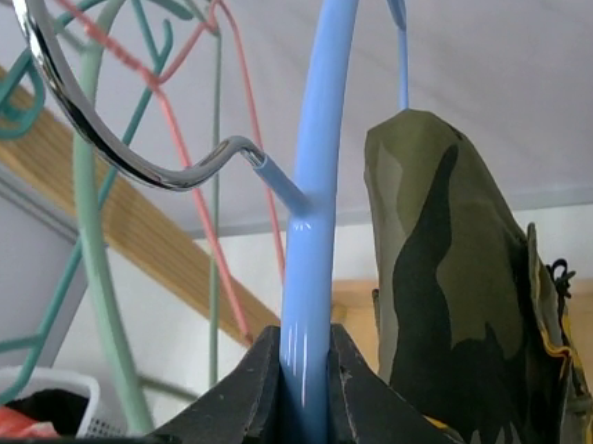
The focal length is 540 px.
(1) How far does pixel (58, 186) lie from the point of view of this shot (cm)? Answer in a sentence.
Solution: I'd say 38.0 cm.
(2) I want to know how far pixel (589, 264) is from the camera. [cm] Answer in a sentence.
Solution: The depth is 59.7 cm.
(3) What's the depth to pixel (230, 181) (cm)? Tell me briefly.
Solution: 83.8 cm or so.
